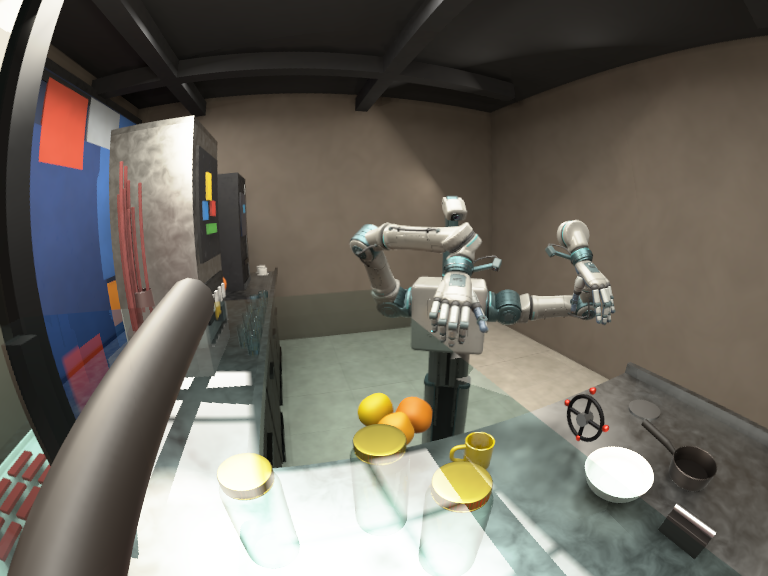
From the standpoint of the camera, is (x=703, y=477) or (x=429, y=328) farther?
(x=429, y=328)

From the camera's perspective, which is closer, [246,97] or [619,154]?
[619,154]

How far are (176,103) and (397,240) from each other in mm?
3828

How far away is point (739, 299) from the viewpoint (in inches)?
52.71

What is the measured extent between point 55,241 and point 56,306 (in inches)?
17.80

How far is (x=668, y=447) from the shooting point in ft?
1.78

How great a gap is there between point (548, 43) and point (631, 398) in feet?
8.78

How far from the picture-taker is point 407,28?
73.30 inches

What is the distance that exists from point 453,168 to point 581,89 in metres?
1.98

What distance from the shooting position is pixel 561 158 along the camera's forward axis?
9.842 feet

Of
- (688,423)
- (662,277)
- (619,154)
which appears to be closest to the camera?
(688,423)

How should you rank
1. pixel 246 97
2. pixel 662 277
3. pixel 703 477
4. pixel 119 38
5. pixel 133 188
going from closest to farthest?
pixel 703 477, pixel 133 188, pixel 119 38, pixel 662 277, pixel 246 97

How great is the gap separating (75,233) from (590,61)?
4.55 meters

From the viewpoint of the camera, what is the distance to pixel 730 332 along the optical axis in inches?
55.56

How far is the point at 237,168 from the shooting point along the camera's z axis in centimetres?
333.2

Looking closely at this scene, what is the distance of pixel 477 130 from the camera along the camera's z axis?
13.351ft

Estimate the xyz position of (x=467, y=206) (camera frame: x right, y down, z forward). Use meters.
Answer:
(1.129, -1.102, 4.258)

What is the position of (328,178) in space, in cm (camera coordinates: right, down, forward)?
(-64.9, -128.1, 366.7)

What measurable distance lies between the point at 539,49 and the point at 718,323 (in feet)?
8.64

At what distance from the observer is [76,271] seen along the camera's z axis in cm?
173.3

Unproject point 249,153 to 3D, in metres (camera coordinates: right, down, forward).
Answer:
(-1.539, -1.539, 3.334)

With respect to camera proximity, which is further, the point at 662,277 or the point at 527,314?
the point at 662,277

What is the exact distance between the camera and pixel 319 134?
11.546ft
